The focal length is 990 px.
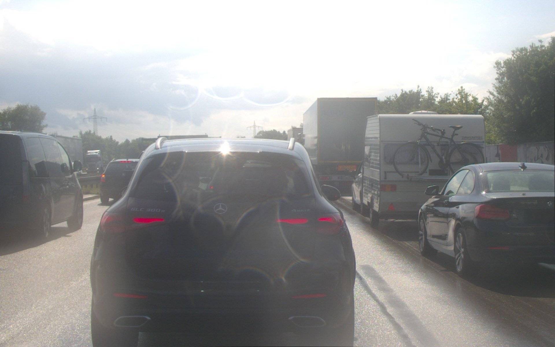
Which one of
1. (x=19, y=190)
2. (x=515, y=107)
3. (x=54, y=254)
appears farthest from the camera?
(x=515, y=107)

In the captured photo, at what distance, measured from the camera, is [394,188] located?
19.5m

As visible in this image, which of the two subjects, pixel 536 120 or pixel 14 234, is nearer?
pixel 14 234

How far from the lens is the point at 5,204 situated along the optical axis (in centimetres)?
1631

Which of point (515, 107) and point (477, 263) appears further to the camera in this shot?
point (515, 107)

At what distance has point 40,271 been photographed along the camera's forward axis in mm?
12929

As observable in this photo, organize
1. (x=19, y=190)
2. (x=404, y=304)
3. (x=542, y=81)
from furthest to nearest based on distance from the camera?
(x=542, y=81) > (x=19, y=190) > (x=404, y=304)

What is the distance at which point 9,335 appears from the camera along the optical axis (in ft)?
27.3

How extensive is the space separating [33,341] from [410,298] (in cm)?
438

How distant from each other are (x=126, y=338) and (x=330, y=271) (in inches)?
54.2

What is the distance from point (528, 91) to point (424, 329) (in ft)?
181

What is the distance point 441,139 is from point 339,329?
13.7 meters

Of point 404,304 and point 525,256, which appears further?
point 525,256

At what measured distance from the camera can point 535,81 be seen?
2407 inches

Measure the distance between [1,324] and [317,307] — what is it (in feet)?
12.4

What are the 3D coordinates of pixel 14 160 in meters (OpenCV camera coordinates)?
(-4.32, -0.15, 16.37)

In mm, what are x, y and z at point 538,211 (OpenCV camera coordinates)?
(3027, 480, 11420)

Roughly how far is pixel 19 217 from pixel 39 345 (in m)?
8.79

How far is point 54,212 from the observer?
17482 mm

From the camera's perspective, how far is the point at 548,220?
1150cm

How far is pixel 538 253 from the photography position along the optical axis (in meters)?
11.3

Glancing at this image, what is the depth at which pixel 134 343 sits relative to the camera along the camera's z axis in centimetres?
656

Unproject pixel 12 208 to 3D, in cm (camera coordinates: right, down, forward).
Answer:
(-434, 64, 1636)
